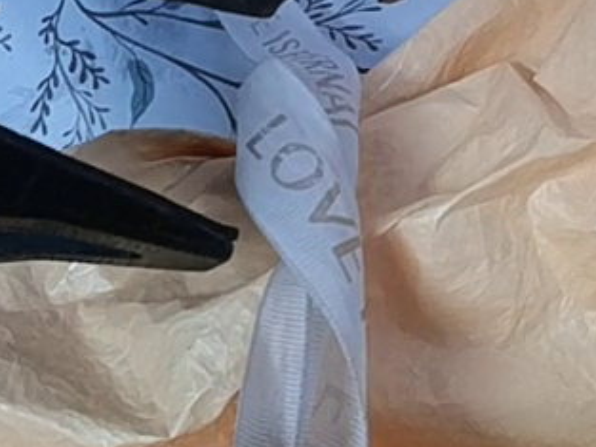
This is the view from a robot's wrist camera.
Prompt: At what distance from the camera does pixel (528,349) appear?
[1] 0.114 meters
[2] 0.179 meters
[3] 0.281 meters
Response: [1]

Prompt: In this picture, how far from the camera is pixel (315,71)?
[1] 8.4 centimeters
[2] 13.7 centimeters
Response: [2]

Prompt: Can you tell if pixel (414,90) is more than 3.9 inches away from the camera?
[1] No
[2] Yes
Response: [2]

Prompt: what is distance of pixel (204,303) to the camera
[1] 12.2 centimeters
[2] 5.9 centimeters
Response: [1]

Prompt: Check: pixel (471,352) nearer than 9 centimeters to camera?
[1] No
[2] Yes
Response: [1]

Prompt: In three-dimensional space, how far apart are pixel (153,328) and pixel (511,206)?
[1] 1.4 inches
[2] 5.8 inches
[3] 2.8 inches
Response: [3]

